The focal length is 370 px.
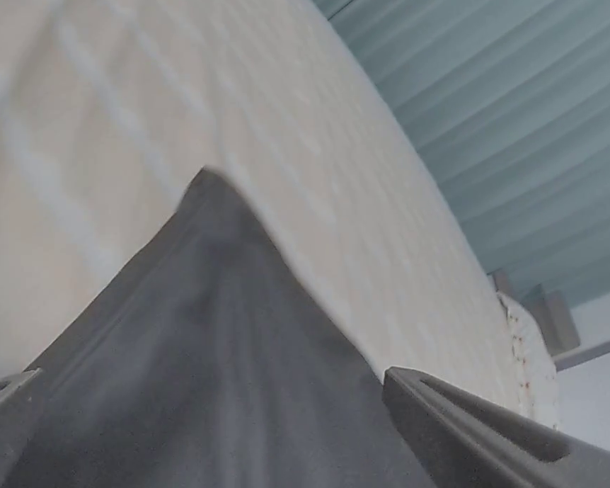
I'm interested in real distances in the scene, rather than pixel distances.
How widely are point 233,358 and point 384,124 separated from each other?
838 mm

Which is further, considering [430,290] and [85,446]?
[430,290]

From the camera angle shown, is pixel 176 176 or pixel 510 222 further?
pixel 510 222

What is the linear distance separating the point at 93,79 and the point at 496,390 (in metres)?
0.930

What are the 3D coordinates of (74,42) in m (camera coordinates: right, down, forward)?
(-0.141, -0.127, 0.179)

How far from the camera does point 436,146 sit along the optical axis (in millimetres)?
1431

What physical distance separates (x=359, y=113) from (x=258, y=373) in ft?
2.061

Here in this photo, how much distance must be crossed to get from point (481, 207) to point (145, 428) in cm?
162.3

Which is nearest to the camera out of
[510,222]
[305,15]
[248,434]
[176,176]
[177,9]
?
[248,434]

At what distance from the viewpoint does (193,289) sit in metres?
0.195

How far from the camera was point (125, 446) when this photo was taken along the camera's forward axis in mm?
133

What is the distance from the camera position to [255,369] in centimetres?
20.9

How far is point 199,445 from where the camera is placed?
0.531ft

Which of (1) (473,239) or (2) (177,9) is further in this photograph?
(1) (473,239)

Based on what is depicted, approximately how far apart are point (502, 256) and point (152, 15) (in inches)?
68.35

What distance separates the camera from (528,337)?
123.8cm

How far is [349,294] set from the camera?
0.347m

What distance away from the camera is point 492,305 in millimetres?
1182

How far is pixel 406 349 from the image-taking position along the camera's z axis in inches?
16.49

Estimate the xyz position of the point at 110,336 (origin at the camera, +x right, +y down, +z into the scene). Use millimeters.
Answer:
(-84, 43, 146)

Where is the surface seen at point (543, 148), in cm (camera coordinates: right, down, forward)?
(94.9, -33.9, 133.8)

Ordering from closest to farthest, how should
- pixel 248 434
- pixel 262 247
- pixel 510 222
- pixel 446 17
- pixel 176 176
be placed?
pixel 248 434
pixel 176 176
pixel 262 247
pixel 446 17
pixel 510 222

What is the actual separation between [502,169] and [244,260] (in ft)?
4.857
